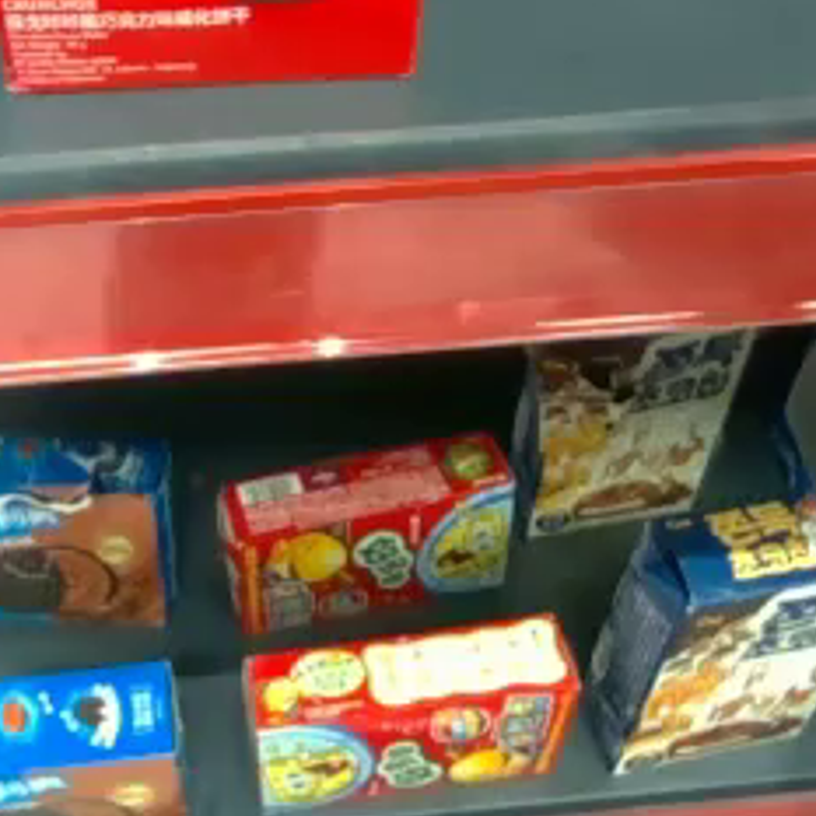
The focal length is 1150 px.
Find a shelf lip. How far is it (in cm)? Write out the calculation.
Location: (400, 264)
Endpoints: (373, 179), (387, 350)
Size in pixels = √((387 - 373)² + (350 - 179)²) = 172 px
Real size ≈ 3.9 cm
Depth = focal length · real size / size in pixels = 1150 · 3.9 / 172 = 26.1 cm
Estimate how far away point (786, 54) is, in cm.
27.1
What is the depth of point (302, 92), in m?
0.266
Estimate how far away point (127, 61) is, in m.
0.261
